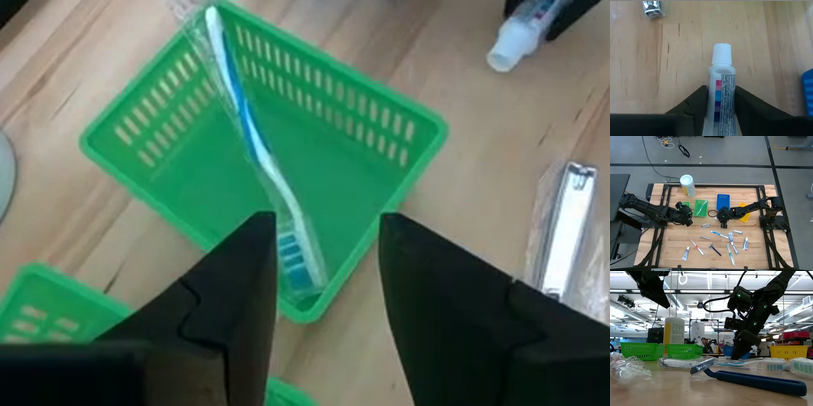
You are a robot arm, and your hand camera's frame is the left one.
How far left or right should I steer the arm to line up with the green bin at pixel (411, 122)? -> Close to 5.2 cm right.
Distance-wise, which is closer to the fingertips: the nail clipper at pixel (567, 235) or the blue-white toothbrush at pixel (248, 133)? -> The answer is the blue-white toothbrush.
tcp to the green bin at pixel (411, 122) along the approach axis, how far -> The green bin at pixel (411, 122): 15.1 cm.
